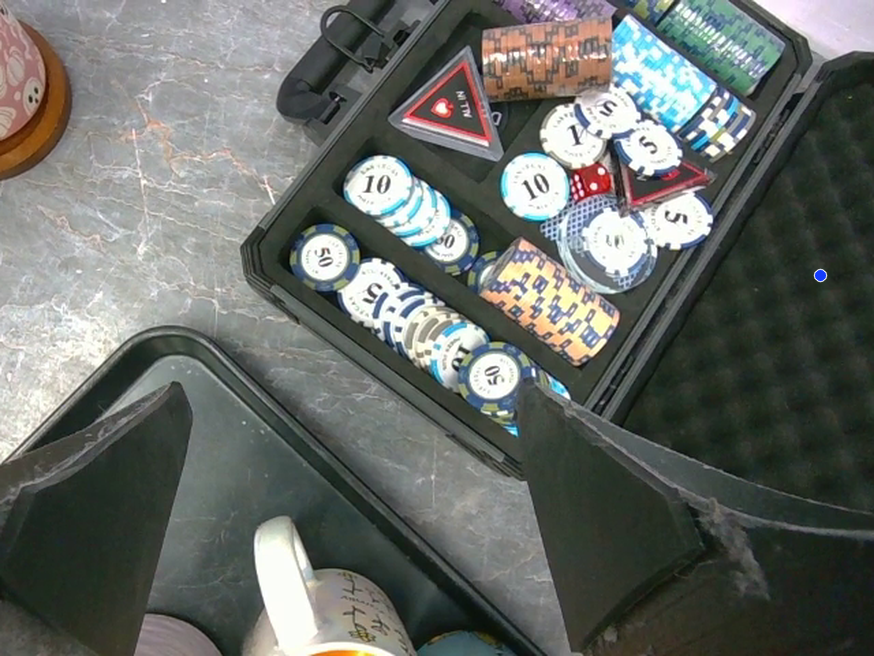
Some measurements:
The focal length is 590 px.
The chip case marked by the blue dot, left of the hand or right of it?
Right.
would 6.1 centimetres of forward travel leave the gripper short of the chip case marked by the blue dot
Yes.
